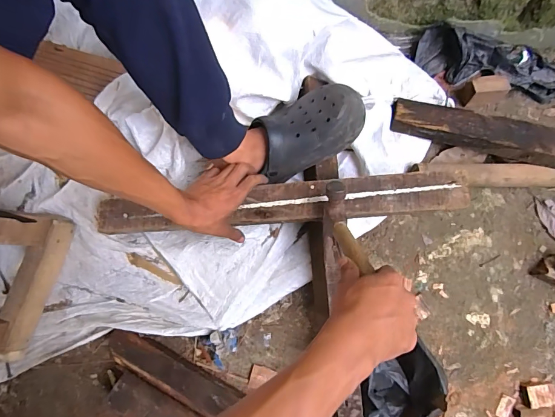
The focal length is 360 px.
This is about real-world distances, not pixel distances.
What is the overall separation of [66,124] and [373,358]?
1.134 ft

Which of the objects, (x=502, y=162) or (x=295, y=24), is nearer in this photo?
(x=295, y=24)

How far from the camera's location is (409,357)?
0.602m

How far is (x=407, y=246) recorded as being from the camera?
0.696 meters

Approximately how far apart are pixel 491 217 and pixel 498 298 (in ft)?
0.505

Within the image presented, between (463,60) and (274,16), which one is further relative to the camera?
(463,60)

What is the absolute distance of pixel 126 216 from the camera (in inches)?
25.28

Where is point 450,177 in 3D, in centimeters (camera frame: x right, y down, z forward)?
(26.5, -4.7, 54.7)

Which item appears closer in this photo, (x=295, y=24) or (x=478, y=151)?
(x=295, y=24)

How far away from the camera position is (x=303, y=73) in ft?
2.229

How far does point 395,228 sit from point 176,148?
43.5 cm

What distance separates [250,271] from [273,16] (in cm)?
43.0

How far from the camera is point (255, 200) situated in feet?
1.976

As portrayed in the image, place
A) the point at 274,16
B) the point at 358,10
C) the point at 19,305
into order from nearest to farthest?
the point at 274,16 → the point at 19,305 → the point at 358,10

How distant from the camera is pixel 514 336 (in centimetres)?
66.3

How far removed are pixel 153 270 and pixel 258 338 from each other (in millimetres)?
232

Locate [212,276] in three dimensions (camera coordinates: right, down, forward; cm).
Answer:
(-11.7, 12.1, 64.9)

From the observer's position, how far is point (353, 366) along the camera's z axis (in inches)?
11.79

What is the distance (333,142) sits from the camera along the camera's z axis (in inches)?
22.47

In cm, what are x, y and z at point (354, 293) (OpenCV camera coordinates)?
(7.5, 8.2, 34.9)

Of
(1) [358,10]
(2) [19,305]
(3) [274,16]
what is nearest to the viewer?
(3) [274,16]

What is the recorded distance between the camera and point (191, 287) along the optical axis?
65.1 cm

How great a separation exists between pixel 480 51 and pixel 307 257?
1.804ft
